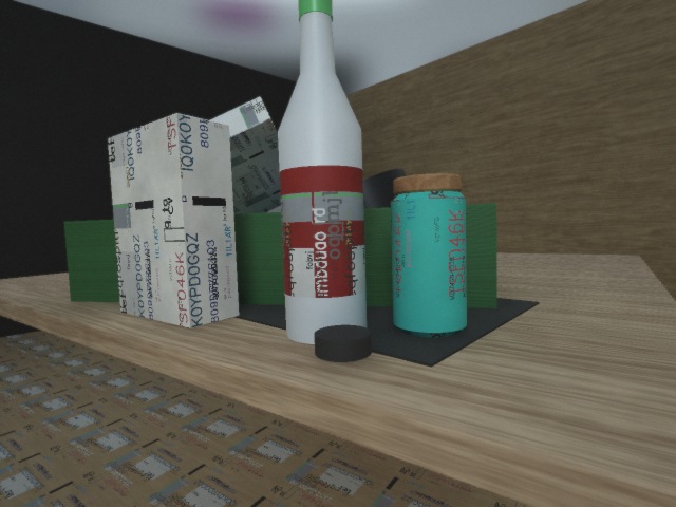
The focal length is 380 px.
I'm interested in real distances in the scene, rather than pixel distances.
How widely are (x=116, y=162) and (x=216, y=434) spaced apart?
4.028ft

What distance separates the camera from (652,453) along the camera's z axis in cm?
16.4

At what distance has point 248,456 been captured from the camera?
125.1cm

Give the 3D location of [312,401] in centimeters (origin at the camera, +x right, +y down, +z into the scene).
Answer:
(-1.6, 9.5, 24.2)

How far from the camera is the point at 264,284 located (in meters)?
0.50

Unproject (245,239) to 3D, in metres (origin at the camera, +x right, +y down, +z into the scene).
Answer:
(-0.121, -0.019, 0.500)

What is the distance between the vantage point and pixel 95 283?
560 millimetres

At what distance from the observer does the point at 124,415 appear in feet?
5.12

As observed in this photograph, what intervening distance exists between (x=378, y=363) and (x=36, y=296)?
2.144 feet

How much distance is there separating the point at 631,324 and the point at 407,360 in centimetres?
23.8

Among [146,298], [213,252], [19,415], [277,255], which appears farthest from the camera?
[19,415]

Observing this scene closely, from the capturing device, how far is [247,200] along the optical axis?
76.4cm

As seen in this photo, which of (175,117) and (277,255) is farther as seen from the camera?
(277,255)

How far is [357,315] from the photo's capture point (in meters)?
0.33

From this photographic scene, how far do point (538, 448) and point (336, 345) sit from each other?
0.469 feet

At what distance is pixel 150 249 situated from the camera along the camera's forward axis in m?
0.42

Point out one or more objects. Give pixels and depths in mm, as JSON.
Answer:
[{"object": "cap", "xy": [342, 343], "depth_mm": 278}, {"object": "jar", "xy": [429, 255], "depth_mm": 322}, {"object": "bottle", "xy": [321, 190], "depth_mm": 314}, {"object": "box", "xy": [174, 221], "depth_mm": 391}]

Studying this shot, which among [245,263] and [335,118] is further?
[245,263]
